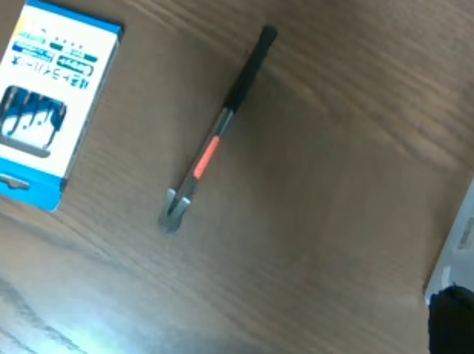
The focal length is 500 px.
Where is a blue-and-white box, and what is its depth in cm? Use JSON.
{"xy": [29, 123], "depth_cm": 37.1}
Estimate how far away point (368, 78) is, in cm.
41.3
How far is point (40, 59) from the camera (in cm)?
37.8
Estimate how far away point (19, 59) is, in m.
0.377
